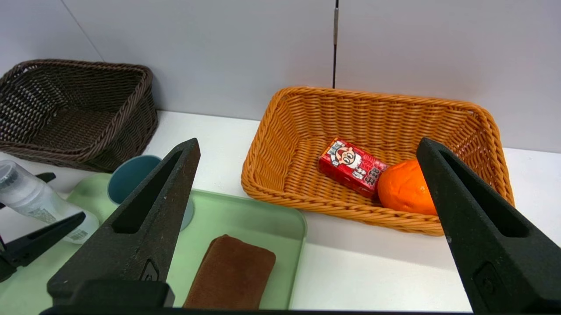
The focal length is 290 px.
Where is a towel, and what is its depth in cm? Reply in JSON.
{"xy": [229, 285], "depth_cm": 29.8}
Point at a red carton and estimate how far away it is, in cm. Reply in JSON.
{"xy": [347, 164], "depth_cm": 39.2}
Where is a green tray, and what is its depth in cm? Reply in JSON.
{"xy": [265, 224], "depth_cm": 39.6}
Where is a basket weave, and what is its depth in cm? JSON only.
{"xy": [382, 121], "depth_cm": 42.1}
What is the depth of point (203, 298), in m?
0.288
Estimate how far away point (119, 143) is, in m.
0.430
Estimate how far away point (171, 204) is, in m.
0.088
